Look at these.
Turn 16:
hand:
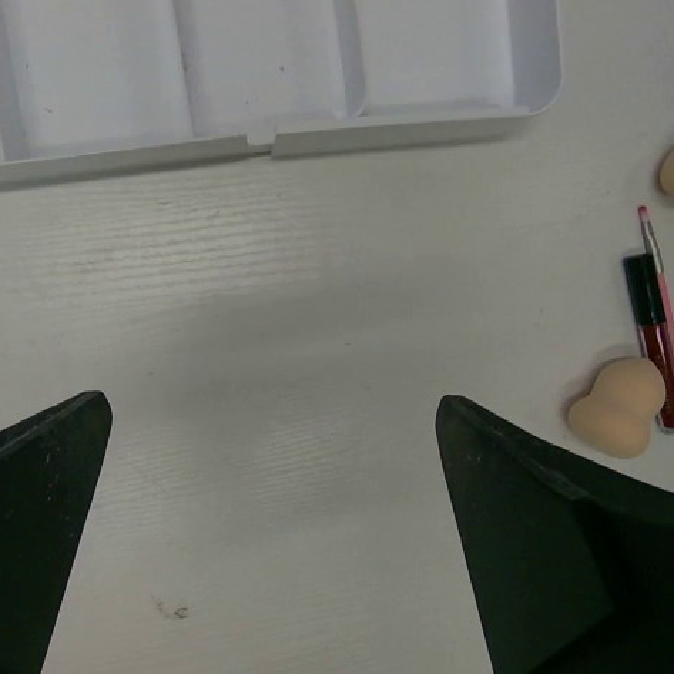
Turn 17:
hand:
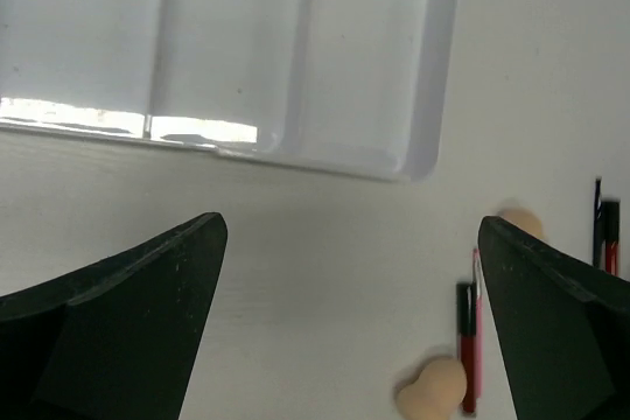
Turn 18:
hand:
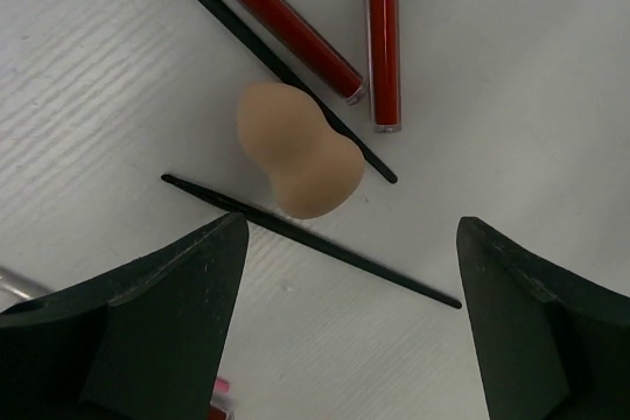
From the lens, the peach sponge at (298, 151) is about 16.4 cm away.
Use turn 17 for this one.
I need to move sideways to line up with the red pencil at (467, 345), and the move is 8.2 cm right.
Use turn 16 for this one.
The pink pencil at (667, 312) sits 30.5 cm from the camera.
